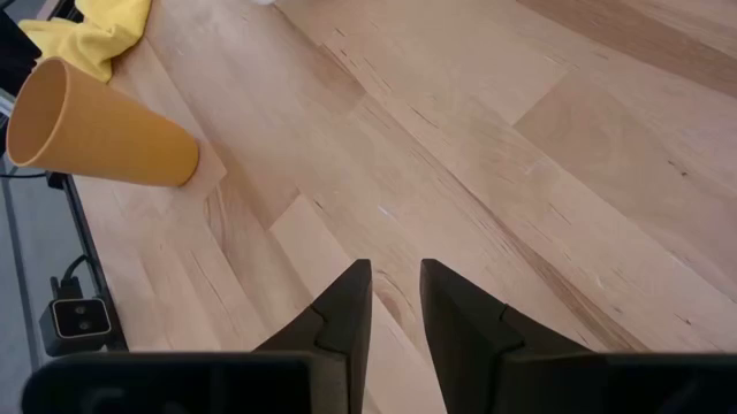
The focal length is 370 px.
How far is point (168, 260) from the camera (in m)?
0.36
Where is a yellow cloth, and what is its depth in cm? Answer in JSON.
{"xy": [88, 41], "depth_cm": 44.7}
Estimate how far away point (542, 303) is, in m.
0.21
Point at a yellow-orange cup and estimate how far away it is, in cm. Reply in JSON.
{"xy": [83, 132], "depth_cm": 26.9}
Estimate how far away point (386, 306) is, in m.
0.25
